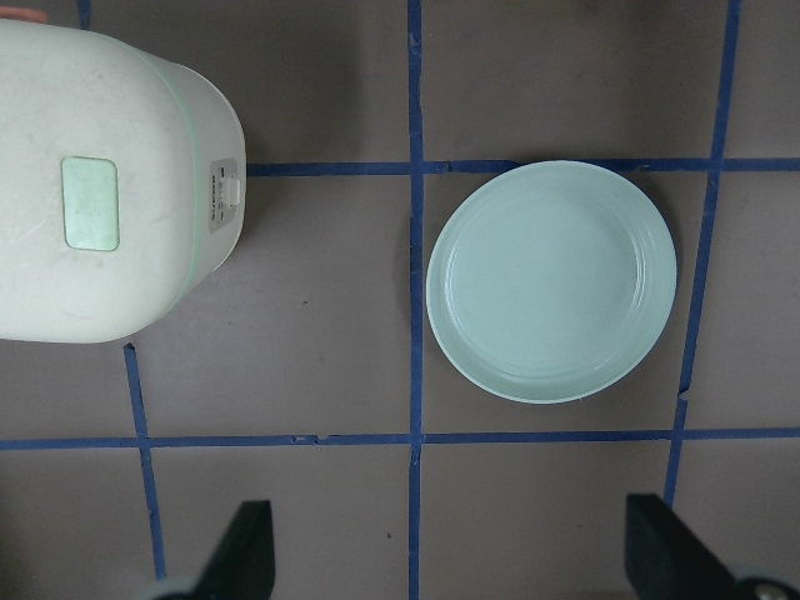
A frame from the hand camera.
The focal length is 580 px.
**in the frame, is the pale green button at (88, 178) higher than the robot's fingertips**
yes

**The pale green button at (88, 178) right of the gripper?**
no

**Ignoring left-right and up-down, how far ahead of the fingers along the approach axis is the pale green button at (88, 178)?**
~12.8 cm

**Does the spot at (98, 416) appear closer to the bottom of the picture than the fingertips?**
no

